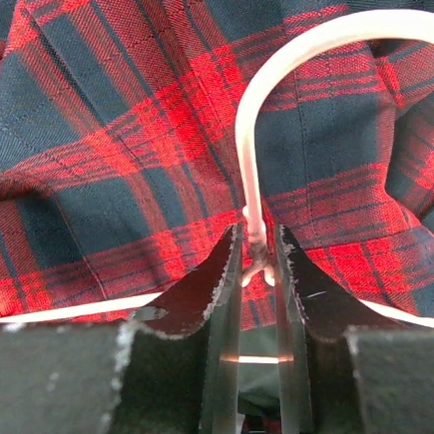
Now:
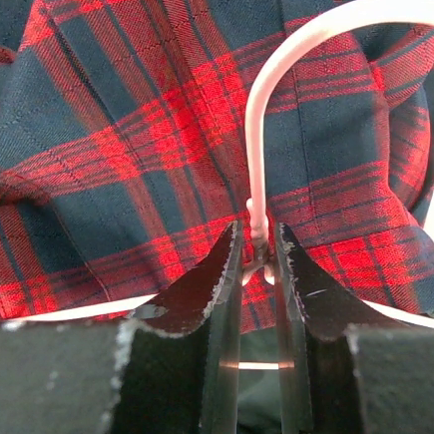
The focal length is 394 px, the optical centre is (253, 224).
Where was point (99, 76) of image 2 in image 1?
[86, 78]
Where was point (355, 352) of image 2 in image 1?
on the gripper
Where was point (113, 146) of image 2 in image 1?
[107, 146]
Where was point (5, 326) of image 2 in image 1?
on the gripper
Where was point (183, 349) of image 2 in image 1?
on the gripper
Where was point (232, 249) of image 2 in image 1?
on the gripper
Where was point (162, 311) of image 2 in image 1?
on the gripper
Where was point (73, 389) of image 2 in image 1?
on the gripper
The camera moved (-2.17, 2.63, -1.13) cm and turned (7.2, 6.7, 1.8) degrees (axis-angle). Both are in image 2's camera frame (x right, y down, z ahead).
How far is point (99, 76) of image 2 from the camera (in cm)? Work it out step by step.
In image 1: (86, 78)
Lens distortion: small
With the camera's turn undone = (86, 78) rotated by (-7.2, -6.7, -1.8) degrees = (32, 131)
Disparity in x = 32 - 99 = -67 px
Pixels from centre = 32 - 253 = -221 px
Depth = (focal length * move right - pixels from centre * move ahead) / disparity = (394 * (-2.17) - (-221) * (-1.13)) / (-67) = (-854.98 - 249.73) / (-67) = -1104.71 / (-67) = 16.5 cm
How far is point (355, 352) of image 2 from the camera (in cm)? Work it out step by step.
In image 1: it moves with the camera, so can't triangulate
Depth ≈ 3.7 cm
